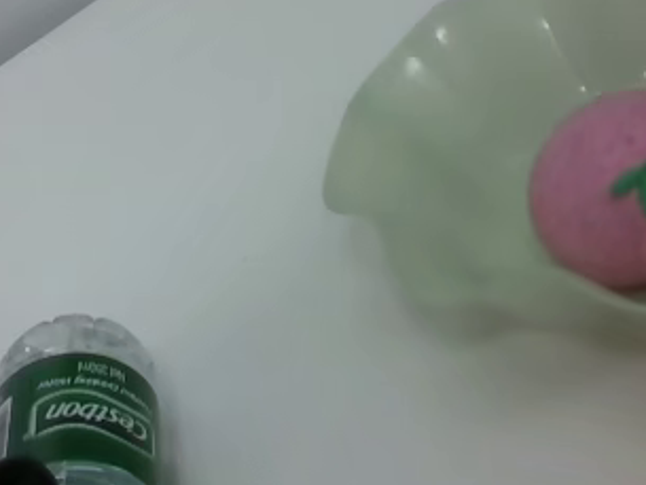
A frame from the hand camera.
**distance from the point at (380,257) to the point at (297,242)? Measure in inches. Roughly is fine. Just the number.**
2

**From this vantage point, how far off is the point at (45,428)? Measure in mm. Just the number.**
400

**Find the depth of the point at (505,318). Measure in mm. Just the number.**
449

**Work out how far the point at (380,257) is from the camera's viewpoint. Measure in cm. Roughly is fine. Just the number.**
51

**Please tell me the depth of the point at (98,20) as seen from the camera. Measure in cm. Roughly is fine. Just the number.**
82

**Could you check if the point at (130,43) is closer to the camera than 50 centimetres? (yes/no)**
No

